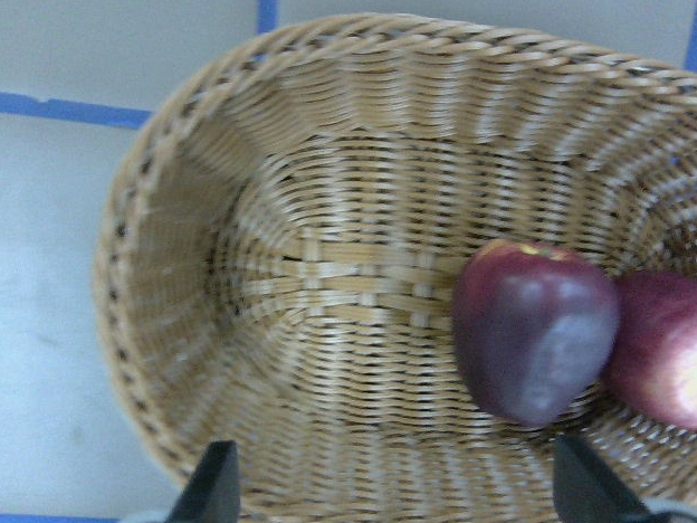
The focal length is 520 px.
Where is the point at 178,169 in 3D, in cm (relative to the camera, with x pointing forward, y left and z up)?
(21.7, 7.1, 3.8)

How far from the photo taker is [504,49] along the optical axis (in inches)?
8.51

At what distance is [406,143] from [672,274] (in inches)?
5.94

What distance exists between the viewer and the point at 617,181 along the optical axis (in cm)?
28.2

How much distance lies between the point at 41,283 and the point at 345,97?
0.651ft

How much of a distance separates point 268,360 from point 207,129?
0.126m

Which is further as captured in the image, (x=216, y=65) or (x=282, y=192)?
(x=282, y=192)

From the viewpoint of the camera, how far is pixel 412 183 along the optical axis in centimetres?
28.0

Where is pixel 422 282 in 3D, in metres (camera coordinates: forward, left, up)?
(0.286, -0.041, -0.011)

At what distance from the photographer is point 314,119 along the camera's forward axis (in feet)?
0.806

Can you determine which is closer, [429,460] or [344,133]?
[344,133]

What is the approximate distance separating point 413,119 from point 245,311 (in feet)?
0.435

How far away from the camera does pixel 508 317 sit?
0.760 feet

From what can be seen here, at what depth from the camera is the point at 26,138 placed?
27.6 centimetres

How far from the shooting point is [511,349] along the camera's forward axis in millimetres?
232

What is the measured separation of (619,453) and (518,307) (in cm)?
13.2

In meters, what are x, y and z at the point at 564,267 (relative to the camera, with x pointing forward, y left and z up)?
(0.236, -0.098, -0.003)

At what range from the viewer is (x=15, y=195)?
11.08 inches

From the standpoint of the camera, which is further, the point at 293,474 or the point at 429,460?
the point at 429,460

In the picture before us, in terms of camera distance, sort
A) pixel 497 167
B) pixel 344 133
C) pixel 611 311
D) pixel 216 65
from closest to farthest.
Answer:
1. pixel 216 65
2. pixel 611 311
3. pixel 344 133
4. pixel 497 167

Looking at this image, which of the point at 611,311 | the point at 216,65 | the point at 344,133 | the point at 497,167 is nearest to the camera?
the point at 216,65

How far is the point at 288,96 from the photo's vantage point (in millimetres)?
226

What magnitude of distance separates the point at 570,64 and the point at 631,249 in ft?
0.396
